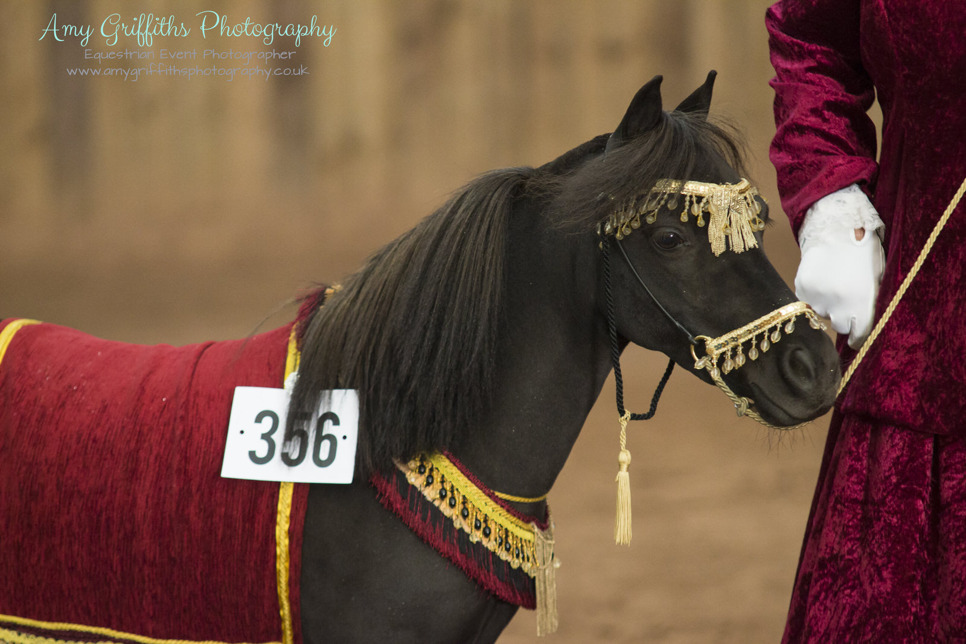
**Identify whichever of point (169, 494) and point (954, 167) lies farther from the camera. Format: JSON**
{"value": "point (169, 494)"}

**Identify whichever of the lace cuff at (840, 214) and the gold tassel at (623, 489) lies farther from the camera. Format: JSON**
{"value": "gold tassel"}

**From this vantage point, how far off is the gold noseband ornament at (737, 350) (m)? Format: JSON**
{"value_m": 1.3}

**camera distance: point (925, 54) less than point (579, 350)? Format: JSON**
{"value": true}

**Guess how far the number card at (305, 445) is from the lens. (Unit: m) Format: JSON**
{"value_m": 1.3}

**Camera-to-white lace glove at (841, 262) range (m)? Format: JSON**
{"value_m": 1.2}

